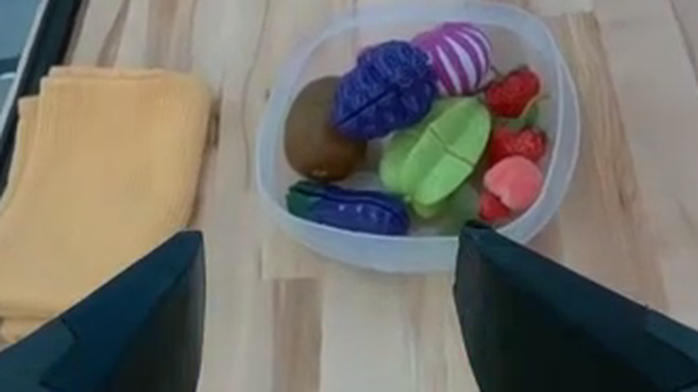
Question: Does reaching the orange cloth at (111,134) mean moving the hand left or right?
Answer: left

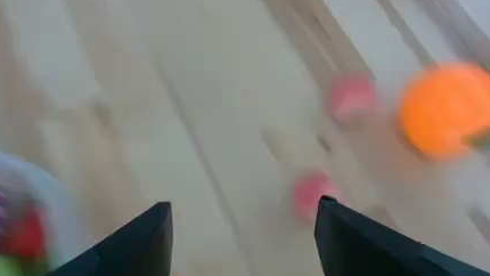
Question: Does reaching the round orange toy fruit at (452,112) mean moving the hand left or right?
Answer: right

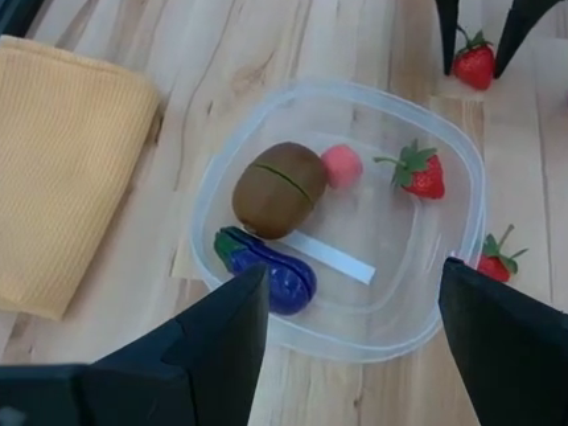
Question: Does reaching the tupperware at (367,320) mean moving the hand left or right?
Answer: right

